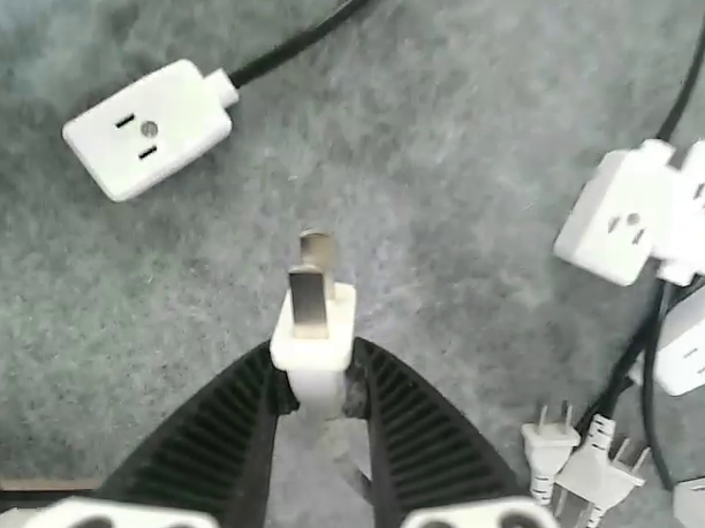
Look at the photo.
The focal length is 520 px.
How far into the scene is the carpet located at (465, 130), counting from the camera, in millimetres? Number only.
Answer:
203
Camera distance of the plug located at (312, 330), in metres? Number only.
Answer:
0.100
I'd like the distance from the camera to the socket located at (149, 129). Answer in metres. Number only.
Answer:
0.174
